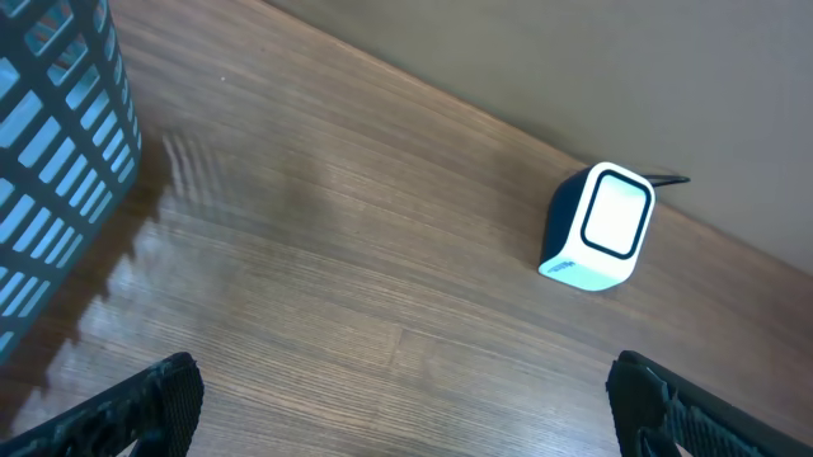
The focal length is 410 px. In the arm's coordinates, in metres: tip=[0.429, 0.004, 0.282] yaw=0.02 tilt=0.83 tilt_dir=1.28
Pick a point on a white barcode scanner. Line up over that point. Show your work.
White barcode scanner: at (602, 203)
Where the gripper would land: (299, 367)
Offset right in the picture ≈ 0.285 m
Offset up in the picture ≈ 0.164 m
Picture right, in the arm's axes = (cos(yaw), sin(yaw)) = (cos(0.02), sin(0.02)) = (1.000, 0.020)
Picture up, in the arm's axes = (-sin(yaw), cos(yaw)) = (-0.020, 1.000)
Move = offset right × picture right + offset up × picture up = 0.285 × (1.000, 0.020) + 0.164 × (-0.020, 1.000) = (0.282, 0.170) m
Goal = tip + move = (0.429, 0.004) + (0.282, 0.170) = (0.711, 0.174) m
Length of the move = √(0.282² + 0.170²) = 0.329 m
Lined up already (within 0.02 m)? 0.329 ≥ 0.02, so no
